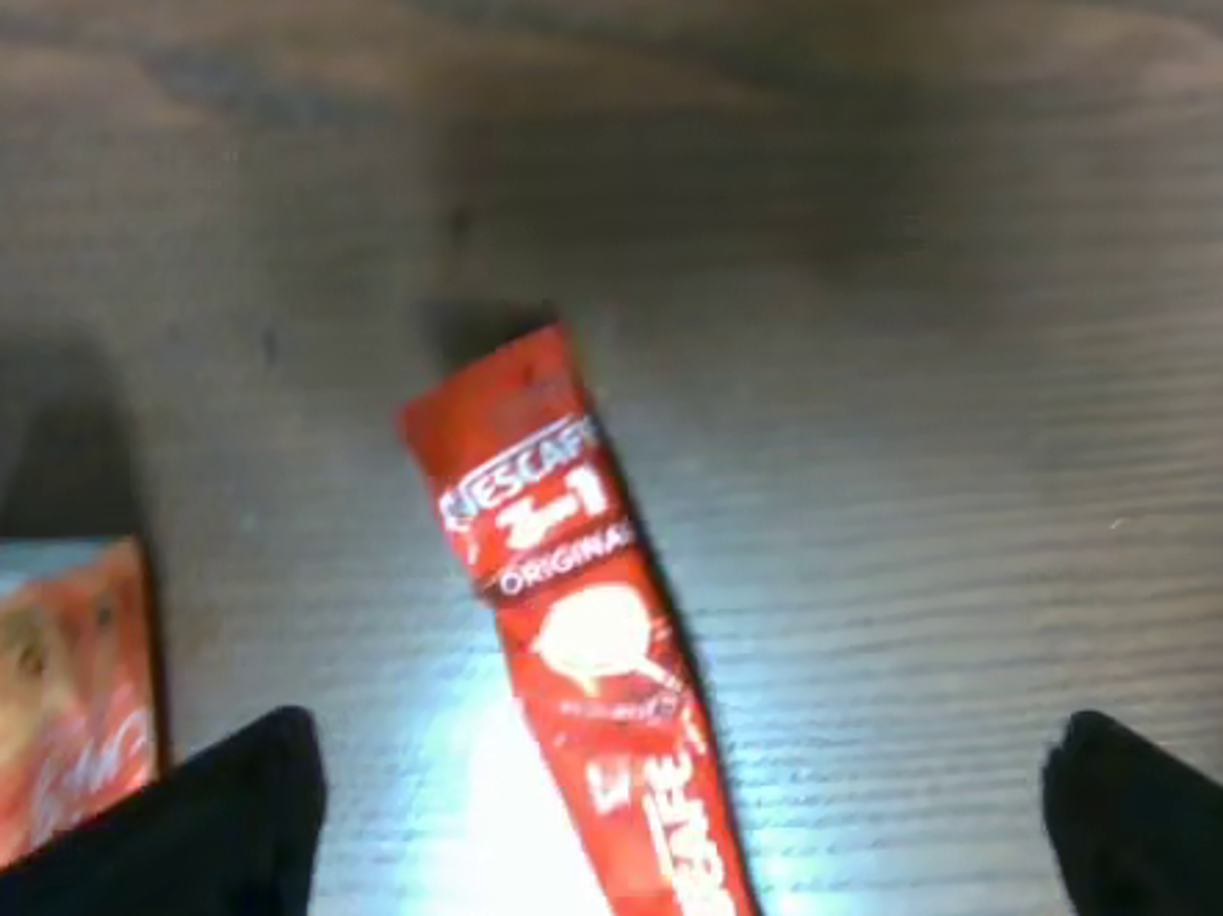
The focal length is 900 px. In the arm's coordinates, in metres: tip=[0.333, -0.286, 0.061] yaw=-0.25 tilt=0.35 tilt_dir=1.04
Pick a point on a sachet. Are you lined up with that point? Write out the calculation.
Sachet: at (579, 612)
Going straight down, the gripper lands at: (638, 594)
Gap right in the image ≈ -0.011 m
Gap up in the image ≈ -0.003 m
Image right, in the arm's axes = (cos(yaw), sin(yaw)) = (cos(-0.25), sin(-0.25)) = (0.969, -0.247)
Image up, in the arm's axes = (-sin(yaw), cos(yaw)) = (0.247, 0.969)
Move = gap right × image right + gap up × image up = -0.011 × (0.969, -0.247) + (-0.003) × (0.247, 0.969) = (-0.011, 0.000) m
Target = tip + move = (0.333, -0.286) + (-0.011, 0.000) = (0.322, -0.286) m
Length of the move = √((-0.011)² + 0.000²) = 0.011 m
Lined up (within 0.02 m)? 0.011 < 0.02, so yes
